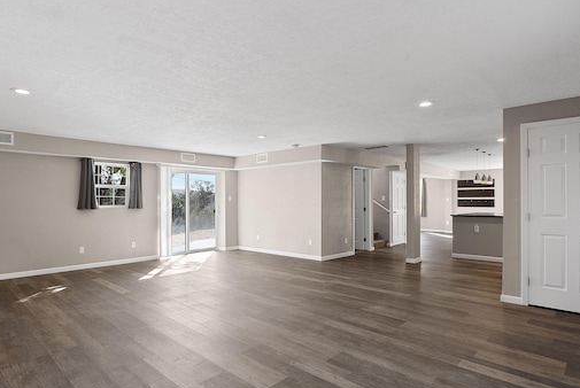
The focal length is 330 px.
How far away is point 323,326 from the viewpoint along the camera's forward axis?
346cm

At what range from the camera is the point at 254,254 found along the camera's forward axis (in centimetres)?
831

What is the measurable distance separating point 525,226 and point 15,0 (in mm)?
5508

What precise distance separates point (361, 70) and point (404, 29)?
0.75 meters

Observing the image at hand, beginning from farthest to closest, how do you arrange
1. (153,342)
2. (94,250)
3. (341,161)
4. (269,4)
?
(341,161)
(94,250)
(153,342)
(269,4)

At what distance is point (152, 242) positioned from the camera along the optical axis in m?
7.50

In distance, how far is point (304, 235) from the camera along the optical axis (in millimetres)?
7765

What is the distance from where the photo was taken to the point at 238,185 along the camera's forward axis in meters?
9.36

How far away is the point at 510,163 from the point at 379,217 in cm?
620

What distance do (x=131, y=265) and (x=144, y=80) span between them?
4.73 meters

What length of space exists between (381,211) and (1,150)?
31.1ft

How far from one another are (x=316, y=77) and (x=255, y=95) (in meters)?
0.83

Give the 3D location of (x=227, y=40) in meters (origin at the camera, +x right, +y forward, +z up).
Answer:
(-0.48, 2.52, 1.17)

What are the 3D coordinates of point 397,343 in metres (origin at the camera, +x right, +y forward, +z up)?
(0.99, 3.07, -1.39)

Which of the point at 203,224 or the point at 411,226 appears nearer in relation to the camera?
the point at 411,226

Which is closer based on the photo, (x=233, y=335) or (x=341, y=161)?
(x=233, y=335)

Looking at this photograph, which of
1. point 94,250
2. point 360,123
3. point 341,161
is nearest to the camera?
point 360,123

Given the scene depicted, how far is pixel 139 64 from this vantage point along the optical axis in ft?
9.55

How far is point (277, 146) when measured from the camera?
7.43m

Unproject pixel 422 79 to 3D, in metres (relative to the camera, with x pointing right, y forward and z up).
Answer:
(1.32, 3.48, 1.15)

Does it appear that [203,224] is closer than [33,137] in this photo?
No

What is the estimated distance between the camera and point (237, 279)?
5.54 meters

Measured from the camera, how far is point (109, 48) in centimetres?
259
